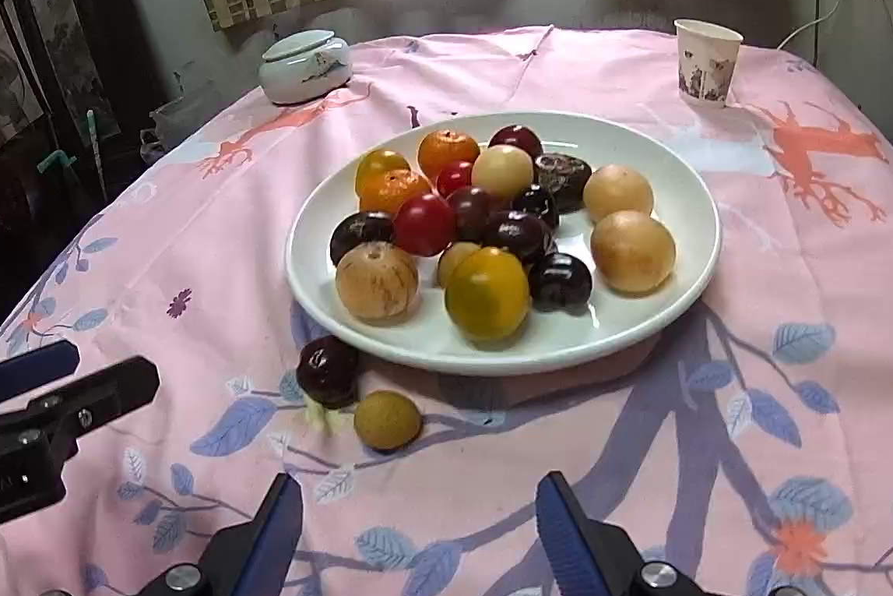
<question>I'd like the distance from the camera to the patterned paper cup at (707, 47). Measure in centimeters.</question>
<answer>Approx. 31.7cm</answer>
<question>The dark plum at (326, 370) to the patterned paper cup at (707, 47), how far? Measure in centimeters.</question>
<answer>Approx. 44.2cm</answer>
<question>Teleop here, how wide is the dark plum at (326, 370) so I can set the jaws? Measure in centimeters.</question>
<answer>Approx. 2.9cm</answer>
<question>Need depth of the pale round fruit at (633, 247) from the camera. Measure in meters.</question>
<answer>Approx. 0.212m</answer>
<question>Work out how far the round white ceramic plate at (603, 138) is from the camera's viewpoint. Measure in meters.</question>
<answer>Approx. 0.303m</answer>
